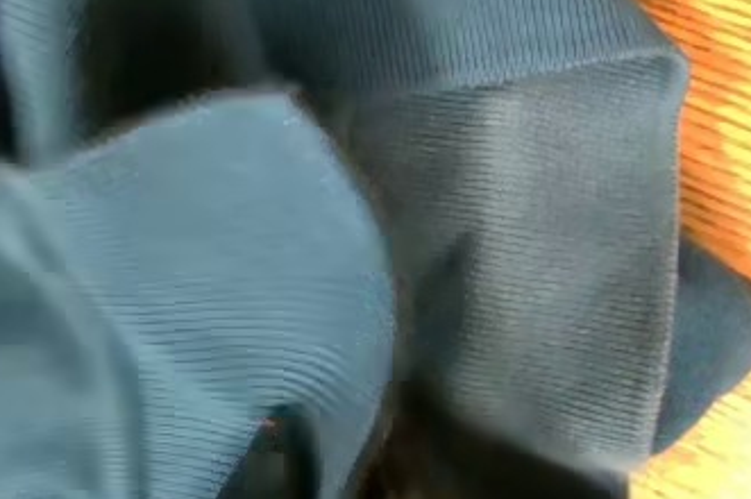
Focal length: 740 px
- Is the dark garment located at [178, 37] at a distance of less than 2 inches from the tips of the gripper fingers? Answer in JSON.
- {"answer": false}
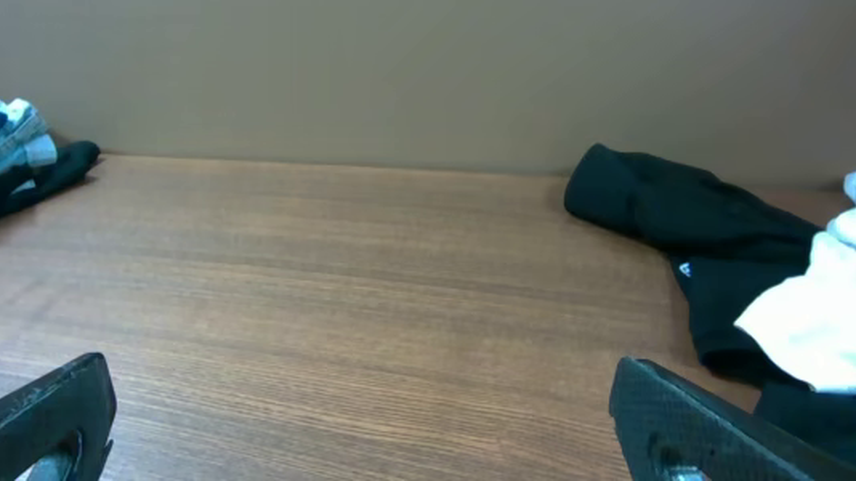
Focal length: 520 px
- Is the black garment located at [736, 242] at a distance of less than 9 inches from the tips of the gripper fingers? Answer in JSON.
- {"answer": false}
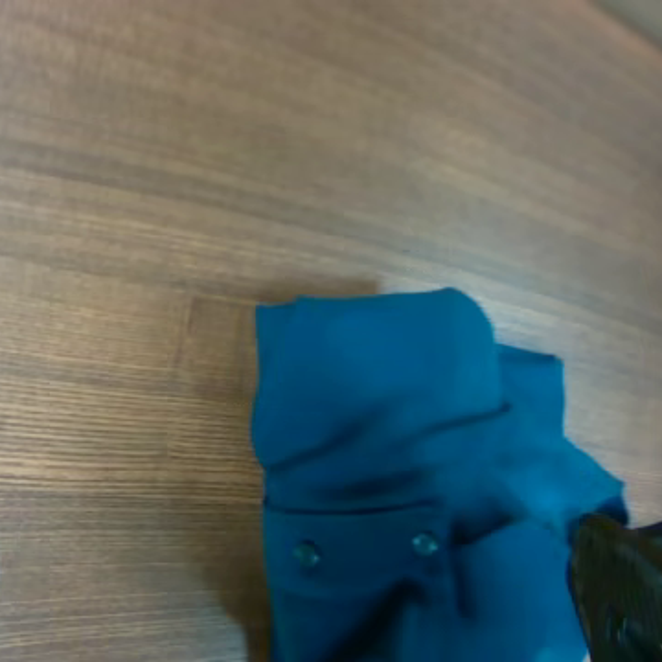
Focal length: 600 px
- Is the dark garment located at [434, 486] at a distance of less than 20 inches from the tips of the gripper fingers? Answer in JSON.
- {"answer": true}
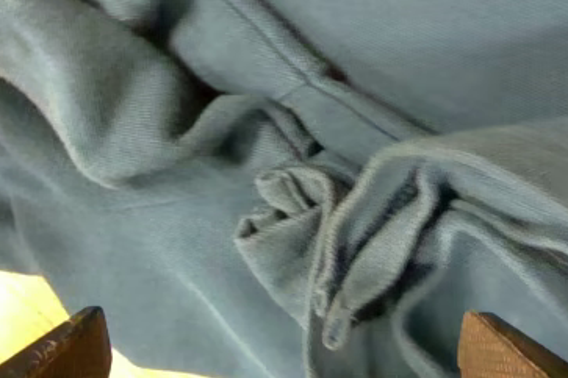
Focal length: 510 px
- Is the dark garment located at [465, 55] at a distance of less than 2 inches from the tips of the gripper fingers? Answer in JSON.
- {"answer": false}
